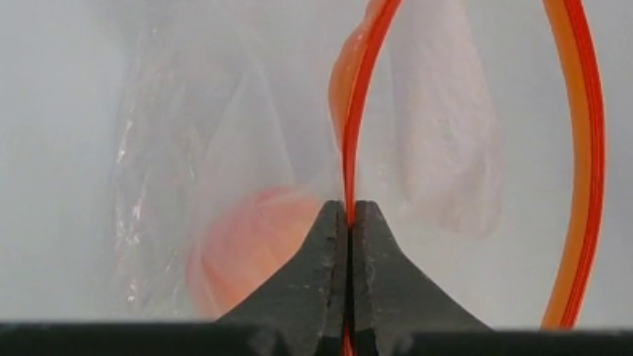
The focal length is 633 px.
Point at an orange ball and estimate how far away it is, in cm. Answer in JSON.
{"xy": [249, 242], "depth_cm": 33.2}
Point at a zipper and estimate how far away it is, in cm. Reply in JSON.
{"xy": [569, 58], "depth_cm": 38.5}
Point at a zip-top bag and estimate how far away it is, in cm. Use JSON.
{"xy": [208, 76], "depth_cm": 36.1}
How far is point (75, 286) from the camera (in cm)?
33.1
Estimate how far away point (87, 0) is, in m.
0.377
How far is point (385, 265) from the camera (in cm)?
10.5
